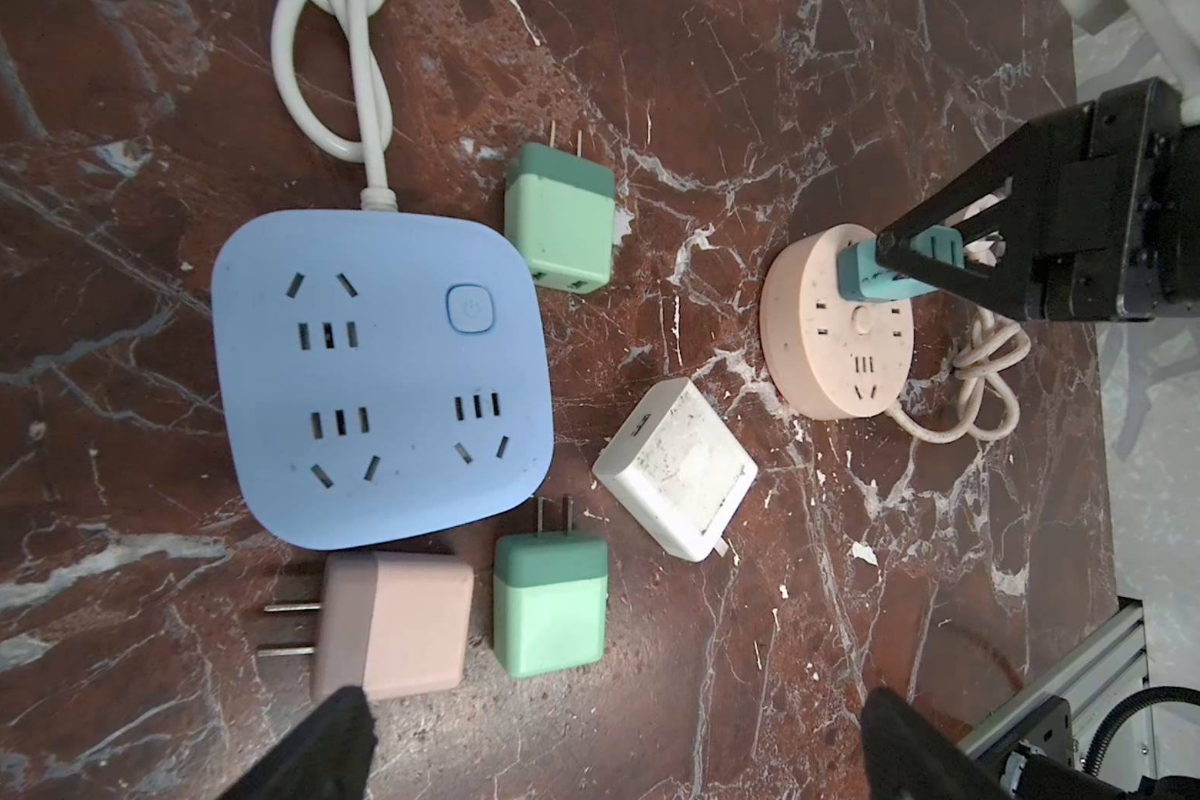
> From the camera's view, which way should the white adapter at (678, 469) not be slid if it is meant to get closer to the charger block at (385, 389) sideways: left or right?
Right.
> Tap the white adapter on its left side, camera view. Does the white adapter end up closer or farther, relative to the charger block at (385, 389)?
Farther.
